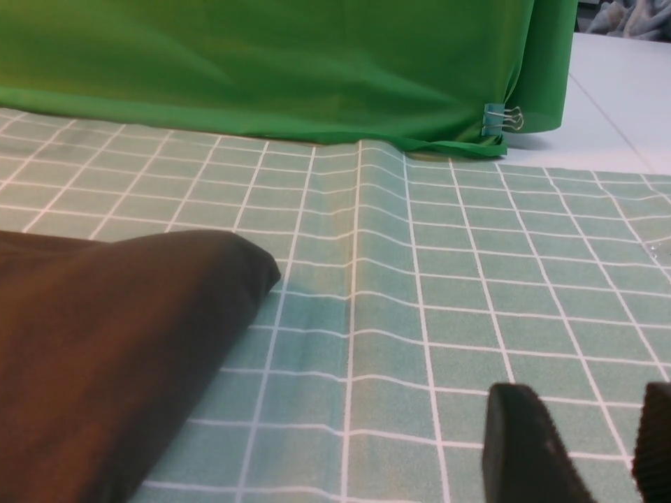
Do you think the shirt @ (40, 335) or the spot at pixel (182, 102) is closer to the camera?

Going with the shirt @ (40, 335).

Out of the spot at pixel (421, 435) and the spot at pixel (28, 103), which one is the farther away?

Probably the spot at pixel (28, 103).

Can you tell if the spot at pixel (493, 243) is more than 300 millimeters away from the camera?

Yes

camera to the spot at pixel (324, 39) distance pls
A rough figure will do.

Looks like 636 millimeters.

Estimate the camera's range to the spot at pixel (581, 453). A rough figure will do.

328 millimeters from the camera.

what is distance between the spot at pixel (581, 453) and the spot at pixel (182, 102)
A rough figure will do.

Close to 526 millimeters.

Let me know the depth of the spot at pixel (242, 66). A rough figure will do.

About 657 millimeters from the camera.

